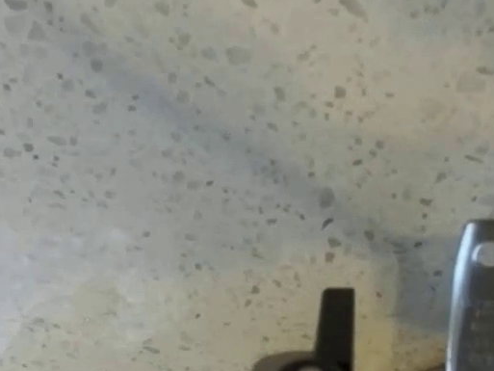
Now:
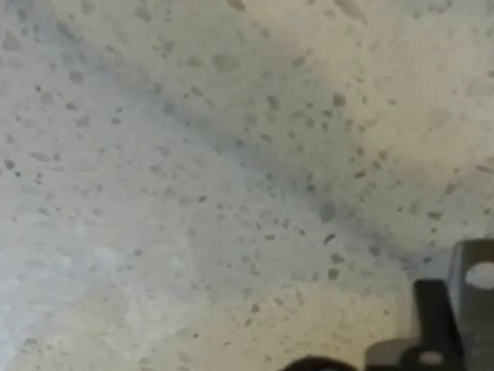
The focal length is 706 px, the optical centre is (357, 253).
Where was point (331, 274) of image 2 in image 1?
[328, 257]
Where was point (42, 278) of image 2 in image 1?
[54, 257]
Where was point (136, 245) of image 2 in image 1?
[144, 226]
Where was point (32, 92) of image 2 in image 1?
[54, 79]
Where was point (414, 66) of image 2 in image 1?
[410, 61]
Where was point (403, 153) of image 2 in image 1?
[397, 143]
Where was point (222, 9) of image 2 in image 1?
[236, 5]
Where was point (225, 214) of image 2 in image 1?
[230, 198]
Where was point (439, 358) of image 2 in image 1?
on the gripper
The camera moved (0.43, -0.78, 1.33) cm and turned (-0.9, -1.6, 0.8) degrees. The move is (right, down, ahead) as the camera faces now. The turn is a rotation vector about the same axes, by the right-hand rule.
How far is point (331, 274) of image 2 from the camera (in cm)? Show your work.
Match in image 1: (328, 257)
Lens distortion: small
With the camera's turn undone = (328, 257) rotated by (0.9, 1.6, -0.8) degrees = (348, 246)
Parallax in y = 246 - 274 = -28 px
Pixels from centre = 246 - 253 = -7 px
Depth = (focal length * move down - pixels from centre * move ahead) / parallax = (706 * (-0.78) - (-7) * 1.33) / (-28) = (-550.68 - (-9.31)) / (-28) = -541.37 / (-28) = 19.3 cm
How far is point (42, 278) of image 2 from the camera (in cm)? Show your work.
Match in image 1: (54, 257)
Lens distortion: small
With the camera's turn undone = (54, 257) rotated by (0.9, 1.6, -0.8) degrees = (77, 250)
Parallax in x = 77 - 42 = 35 px
Pixels from centre = 77 - 357 = -280 px
Depth = (focal length * move right - pixels from centre * move ahead) / parallax = (706 * 0.43 - (-280) * 1.33) / 35 = (303.58 - (-372.4)) / 35 = 675.98 / 35 = 19.3 cm
